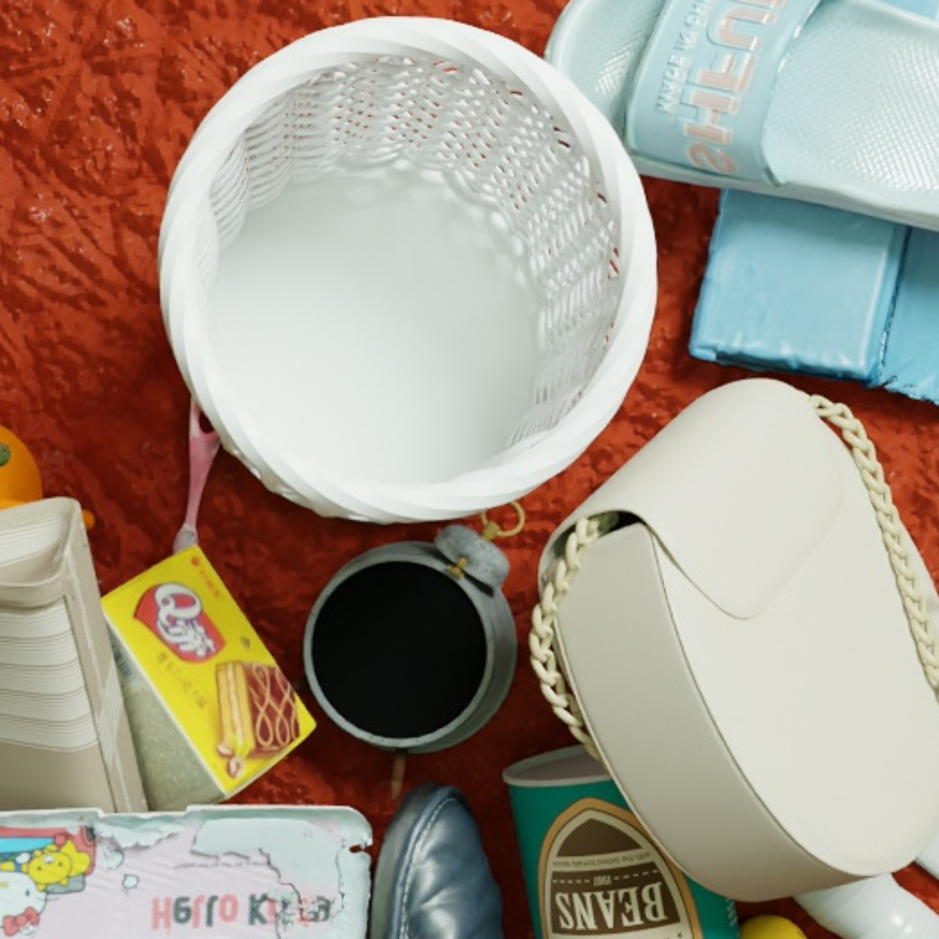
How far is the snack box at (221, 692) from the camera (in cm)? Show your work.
Endpoints: (119, 586), (250, 785)
Actual span ≈ 11.2 cm
Span in the image = sqrt((250 - 119)^2 + (785 - 586)^2) = 238 px
Focal length ≈ 1650 px
Distance = focal length * actual span / span in the image = 1650 * 11.2 / 238 = 77.6 cm
